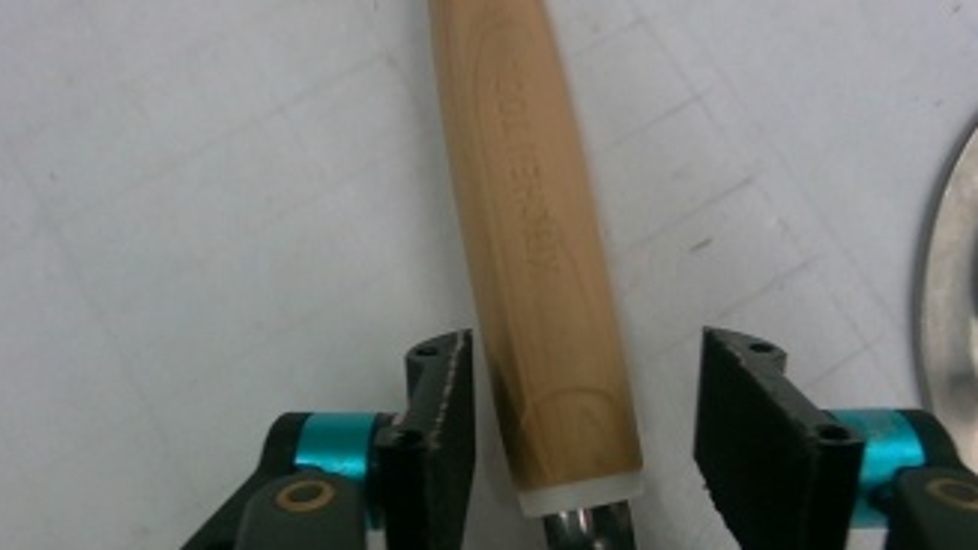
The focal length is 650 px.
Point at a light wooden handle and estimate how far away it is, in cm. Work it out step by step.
Pixel: (518, 162)
Edge pixels: (468, 251), (597, 226)
Size in pixels = sqrt((597 - 468)**2 + (251 - 226)**2) = 131 px
Physical size ~ 2.2 cm
Distance = focal length * physical size / size in pixels = 650 * 2.2 / 131 = 10.9 cm
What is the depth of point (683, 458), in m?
0.117
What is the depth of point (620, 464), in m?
0.098
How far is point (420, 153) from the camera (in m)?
0.126
